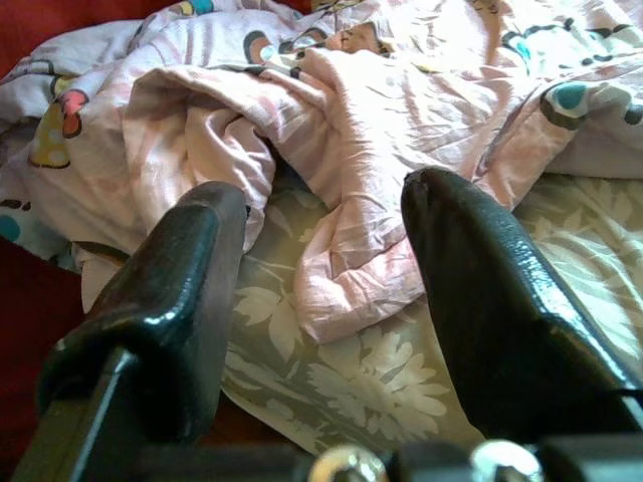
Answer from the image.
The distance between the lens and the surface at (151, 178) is 12.4 in.
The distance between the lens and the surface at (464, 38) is 21.8 in.
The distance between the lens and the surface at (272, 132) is 13.3 in.
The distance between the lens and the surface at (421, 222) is 3.6 in.
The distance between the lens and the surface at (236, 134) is 13.0 in.
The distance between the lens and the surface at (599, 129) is 13.4 in.
